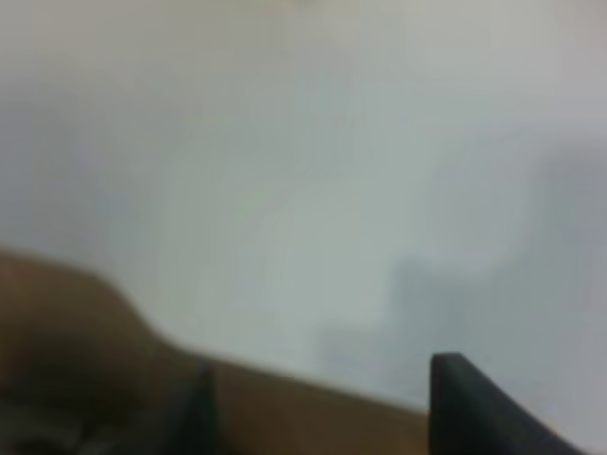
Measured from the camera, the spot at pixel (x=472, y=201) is 31.0 centimeters away.
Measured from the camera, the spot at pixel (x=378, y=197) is 31.1 centimeters away.
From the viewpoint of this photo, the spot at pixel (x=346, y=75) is 32.2 centimeters away.
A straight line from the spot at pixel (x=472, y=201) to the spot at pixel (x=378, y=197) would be 4.6 centimeters long.
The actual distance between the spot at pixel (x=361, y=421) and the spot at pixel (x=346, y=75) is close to 17.4 centimeters.
